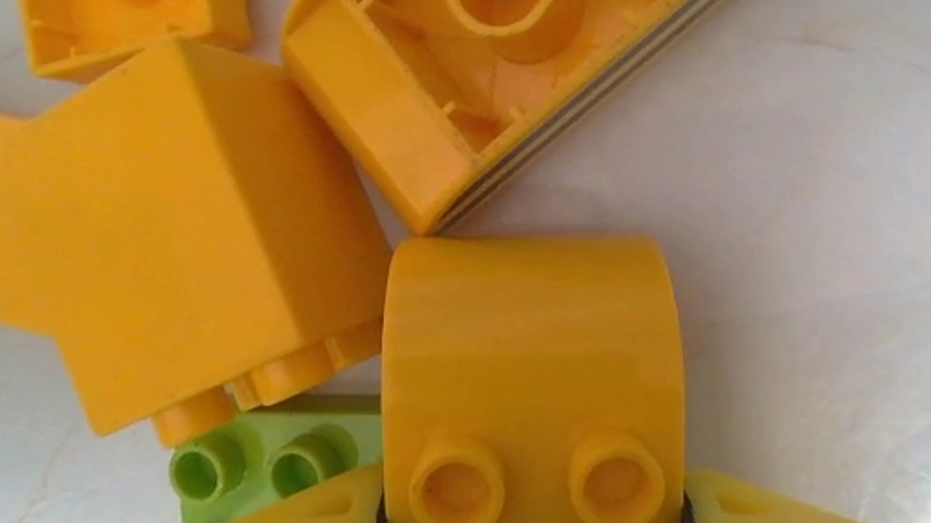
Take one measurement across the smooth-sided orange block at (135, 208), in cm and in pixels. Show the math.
Actual size ≈ 3.9 cm
Edges: (85, 89), (211, 388)
Size in the image = √((211 − 85)² + (388 − 89)²) = 324 px
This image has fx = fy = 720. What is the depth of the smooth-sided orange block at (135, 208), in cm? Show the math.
Depth = focal length × actual size ÷ size in the image = 720 × 3.9 ÷ 324 = 8.7 cm
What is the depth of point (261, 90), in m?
0.089
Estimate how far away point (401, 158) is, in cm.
8.8
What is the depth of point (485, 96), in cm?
9.2
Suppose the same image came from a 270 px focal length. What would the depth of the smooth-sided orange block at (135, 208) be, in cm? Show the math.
Depth = focal length × actual size ÷ size in the image = 270 × 3.9 ÷ 324 = 3.2 cm
